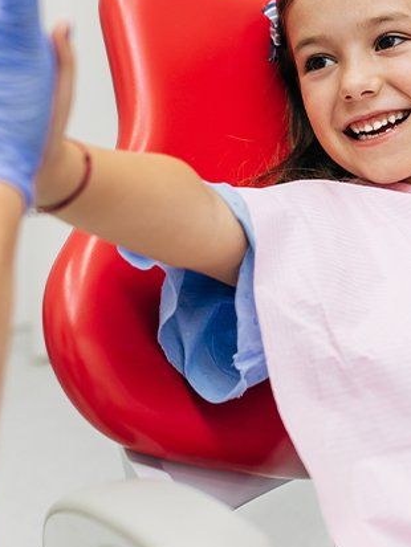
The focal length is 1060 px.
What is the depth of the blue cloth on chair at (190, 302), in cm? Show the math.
Edges: (224, 184), (215, 404)
Real span: about 18.1 cm
Span in the image = sqrt((224 - 215)^2 + (404 - 184)^2) = 220 px
Depth = focal length * real span / span in the image = 1060 * 18.1 / 220 = 87.2 cm
